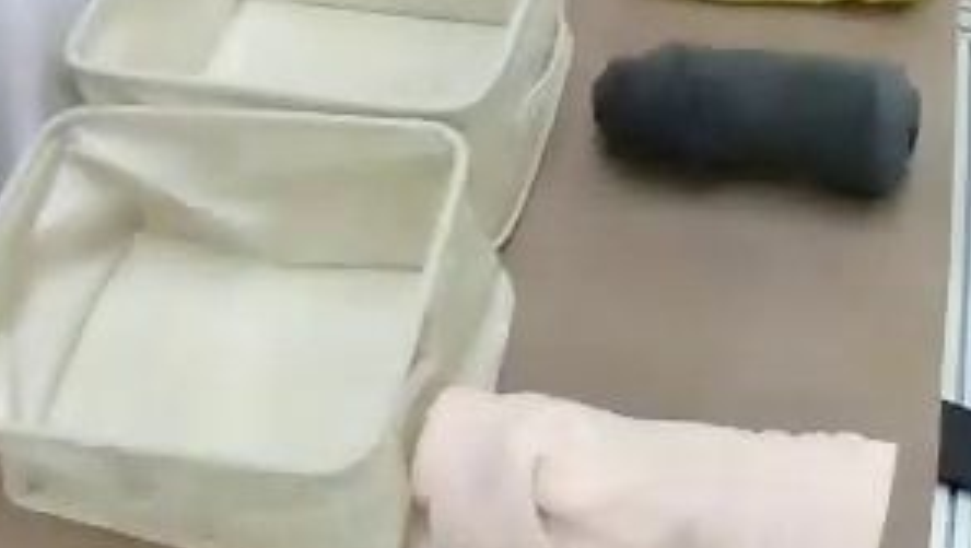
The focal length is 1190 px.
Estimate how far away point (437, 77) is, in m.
0.82
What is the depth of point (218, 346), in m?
0.70
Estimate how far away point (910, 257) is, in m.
0.76
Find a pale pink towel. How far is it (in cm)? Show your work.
Location: (743, 526)
Edge pixels: (414, 484), (876, 543)
Size in pixels = √((876 − 414)² + (543 − 484)²) = 466 px
Actual size ≈ 23.6 cm
Depth = focal length × actual size ÷ size in pixels = 1190 × 23.6 ÷ 466 = 60.3 cm
